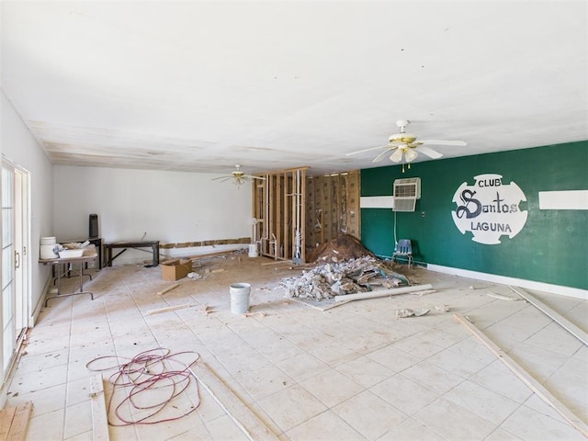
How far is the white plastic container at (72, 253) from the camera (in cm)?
480.5
